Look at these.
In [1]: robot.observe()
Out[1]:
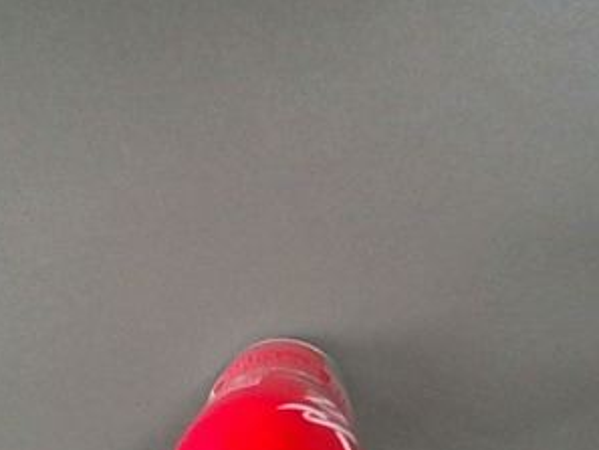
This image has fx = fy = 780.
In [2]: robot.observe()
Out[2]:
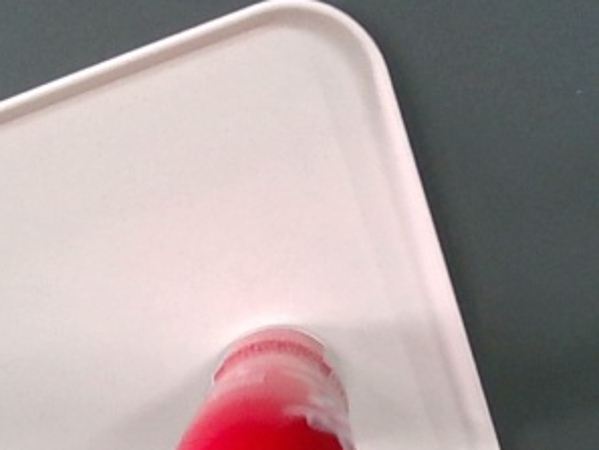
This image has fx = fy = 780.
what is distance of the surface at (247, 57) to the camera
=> I'd estimate 27.6 centimeters.
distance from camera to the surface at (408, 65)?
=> I'd say 28.0 centimeters.
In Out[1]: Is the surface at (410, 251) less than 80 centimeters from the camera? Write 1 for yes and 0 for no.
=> 1
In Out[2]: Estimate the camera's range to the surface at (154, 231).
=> The depth is 28.6 centimeters.
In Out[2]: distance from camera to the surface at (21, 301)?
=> It's about 29.0 centimeters away.
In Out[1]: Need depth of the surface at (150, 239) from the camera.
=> I'd estimate 30.3 centimeters.
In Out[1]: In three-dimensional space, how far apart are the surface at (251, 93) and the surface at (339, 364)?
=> Around 11.1 centimeters, point to point.
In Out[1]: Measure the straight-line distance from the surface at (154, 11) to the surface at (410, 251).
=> Just about 13.5 centimeters.
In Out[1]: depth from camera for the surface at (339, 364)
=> 30.5 centimeters or so.
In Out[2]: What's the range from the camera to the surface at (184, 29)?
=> It's 27.6 centimeters away.
